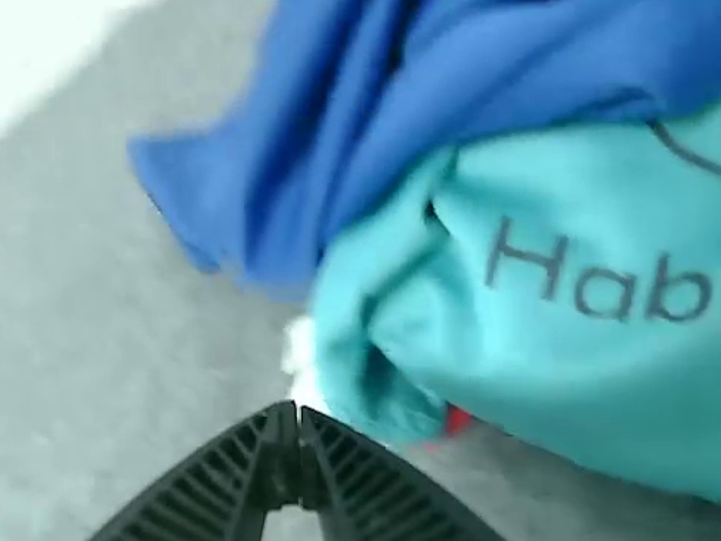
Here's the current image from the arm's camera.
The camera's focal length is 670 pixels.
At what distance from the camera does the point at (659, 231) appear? 0.154 metres.
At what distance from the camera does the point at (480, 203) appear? 0.169 metres.
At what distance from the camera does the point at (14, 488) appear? 0.296 metres.
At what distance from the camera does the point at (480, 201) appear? 0.169 metres.
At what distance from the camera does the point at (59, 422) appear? 0.301 metres.
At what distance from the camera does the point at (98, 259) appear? 0.340 metres.
